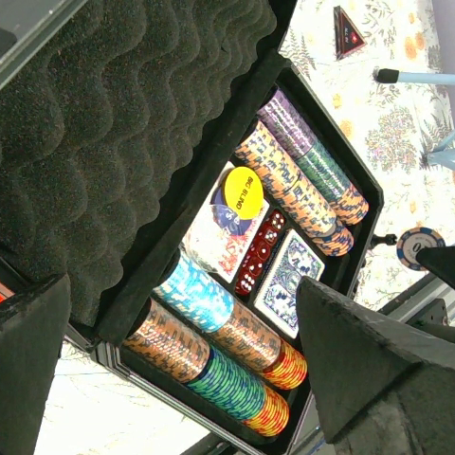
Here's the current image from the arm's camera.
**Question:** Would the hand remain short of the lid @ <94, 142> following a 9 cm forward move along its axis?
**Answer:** No.

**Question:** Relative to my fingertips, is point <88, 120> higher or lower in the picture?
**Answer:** Higher.

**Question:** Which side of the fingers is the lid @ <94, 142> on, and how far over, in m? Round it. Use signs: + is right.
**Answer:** -0.04

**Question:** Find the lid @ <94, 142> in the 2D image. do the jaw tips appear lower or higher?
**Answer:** Lower.

